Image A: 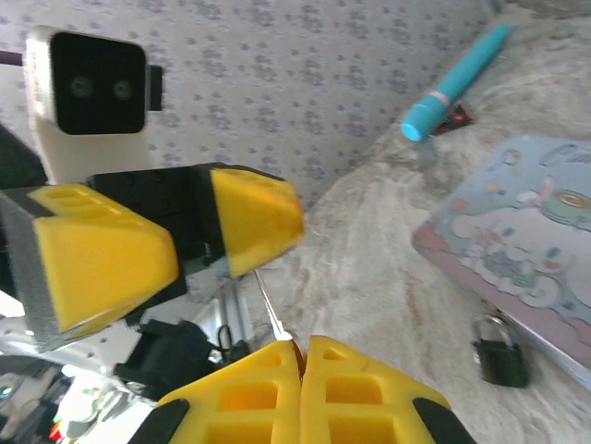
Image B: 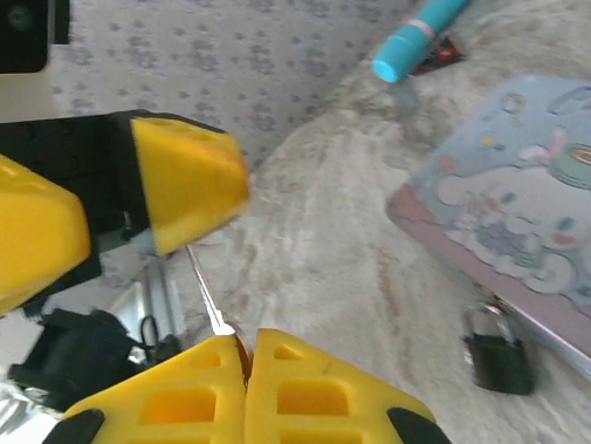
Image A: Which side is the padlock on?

right

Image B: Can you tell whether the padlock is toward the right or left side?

right

